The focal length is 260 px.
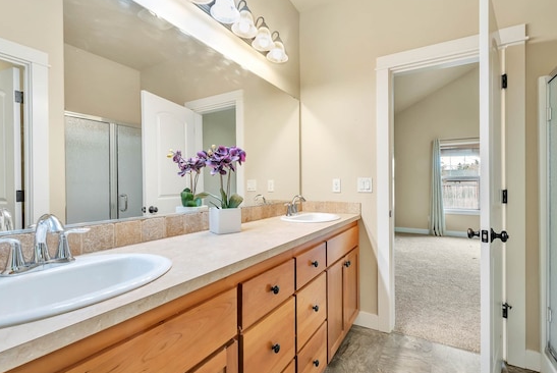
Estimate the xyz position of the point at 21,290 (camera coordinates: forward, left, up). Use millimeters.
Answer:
(732, 654, -267)

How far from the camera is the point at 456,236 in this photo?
5.10 m

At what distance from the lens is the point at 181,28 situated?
4.69 ft

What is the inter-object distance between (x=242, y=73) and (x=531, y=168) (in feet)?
6.31

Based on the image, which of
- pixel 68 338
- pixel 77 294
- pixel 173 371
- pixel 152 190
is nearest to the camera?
pixel 68 338

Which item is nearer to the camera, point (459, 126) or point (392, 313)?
point (392, 313)

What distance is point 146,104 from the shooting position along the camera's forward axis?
4.21 feet

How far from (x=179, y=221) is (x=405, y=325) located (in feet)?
6.15

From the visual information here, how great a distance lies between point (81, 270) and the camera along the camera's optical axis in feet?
2.77

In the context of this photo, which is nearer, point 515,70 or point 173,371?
point 173,371

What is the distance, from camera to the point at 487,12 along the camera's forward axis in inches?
41.5

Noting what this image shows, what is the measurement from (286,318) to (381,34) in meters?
2.06

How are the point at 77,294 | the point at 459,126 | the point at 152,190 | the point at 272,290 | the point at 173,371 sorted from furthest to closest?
the point at 459,126 → the point at 152,190 → the point at 272,290 → the point at 77,294 → the point at 173,371

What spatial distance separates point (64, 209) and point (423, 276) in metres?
3.38

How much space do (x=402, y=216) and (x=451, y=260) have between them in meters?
2.21

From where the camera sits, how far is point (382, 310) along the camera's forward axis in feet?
6.46

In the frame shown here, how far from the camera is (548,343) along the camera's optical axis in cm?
142

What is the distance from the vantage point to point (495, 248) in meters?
1.35

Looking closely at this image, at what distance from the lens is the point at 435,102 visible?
5341 millimetres

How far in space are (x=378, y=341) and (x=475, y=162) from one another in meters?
4.87

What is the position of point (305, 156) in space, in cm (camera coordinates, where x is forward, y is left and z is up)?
(232, -25, 27)

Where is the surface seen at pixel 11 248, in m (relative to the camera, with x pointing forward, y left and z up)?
(0.77, 0.72, -0.17)

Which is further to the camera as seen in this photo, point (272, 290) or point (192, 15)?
point (192, 15)
